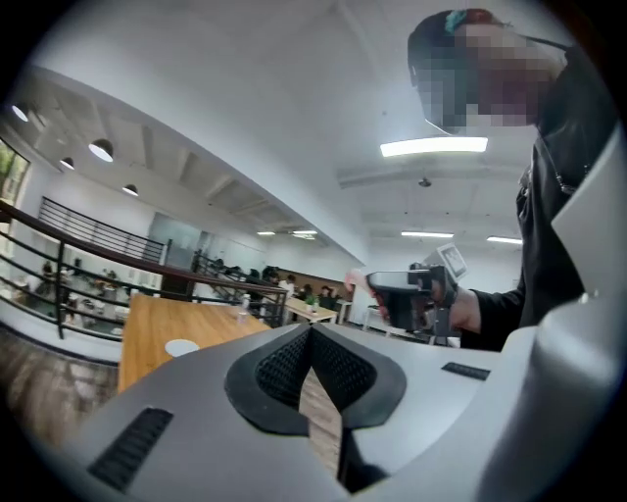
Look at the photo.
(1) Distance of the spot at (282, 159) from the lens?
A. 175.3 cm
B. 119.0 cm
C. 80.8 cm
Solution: A. 175.3 cm
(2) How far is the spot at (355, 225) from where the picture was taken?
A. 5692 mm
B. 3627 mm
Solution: B. 3627 mm
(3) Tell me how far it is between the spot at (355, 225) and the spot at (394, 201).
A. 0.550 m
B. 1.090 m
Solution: B. 1.090 m
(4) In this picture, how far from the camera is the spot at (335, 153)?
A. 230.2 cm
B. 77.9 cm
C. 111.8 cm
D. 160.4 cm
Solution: A. 230.2 cm
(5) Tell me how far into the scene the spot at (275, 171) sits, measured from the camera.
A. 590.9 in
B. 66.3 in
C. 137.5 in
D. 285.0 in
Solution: B. 66.3 in
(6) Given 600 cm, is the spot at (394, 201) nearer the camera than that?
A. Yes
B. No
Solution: A. Yes
